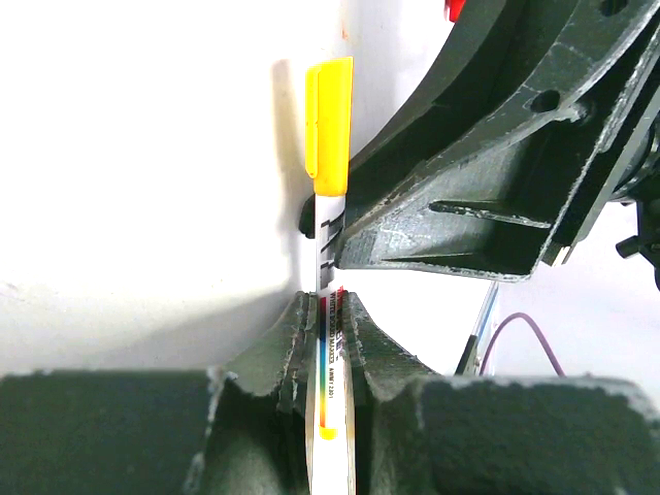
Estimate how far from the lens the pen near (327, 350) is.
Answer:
~14 cm
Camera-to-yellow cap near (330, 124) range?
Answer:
~12 cm
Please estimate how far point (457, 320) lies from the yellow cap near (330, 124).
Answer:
~33 cm
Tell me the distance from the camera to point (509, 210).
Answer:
~14 cm
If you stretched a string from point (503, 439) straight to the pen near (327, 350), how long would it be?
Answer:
~12 cm
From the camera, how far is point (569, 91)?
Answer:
~12 cm
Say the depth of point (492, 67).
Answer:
~14 cm
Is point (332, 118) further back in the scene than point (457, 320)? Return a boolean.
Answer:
false
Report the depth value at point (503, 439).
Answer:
~3 cm
